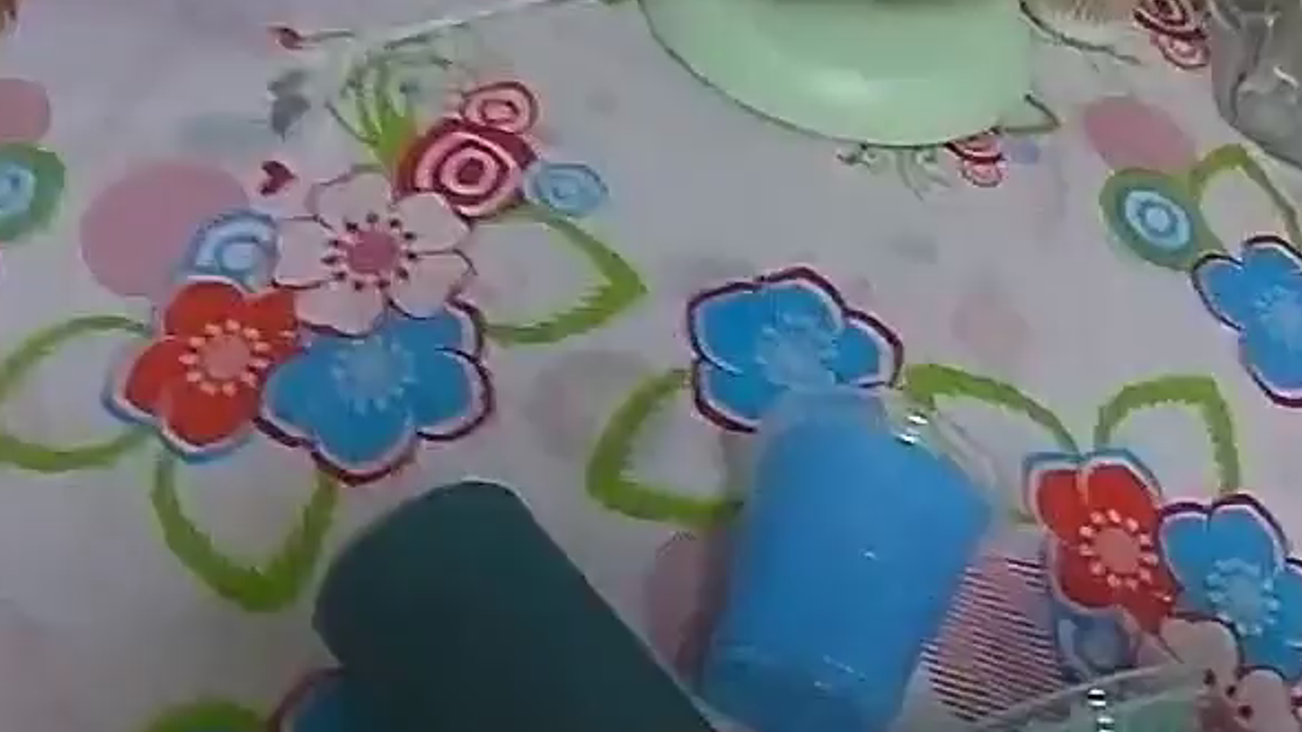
Is a rightward sweep from the image centre the one that risks meeting the blue cup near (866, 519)?
A) no
B) yes
Answer: B)
Which direction, left or right, would a camera pan that heads away from the blue cup?
A) left
B) right
Answer: A)
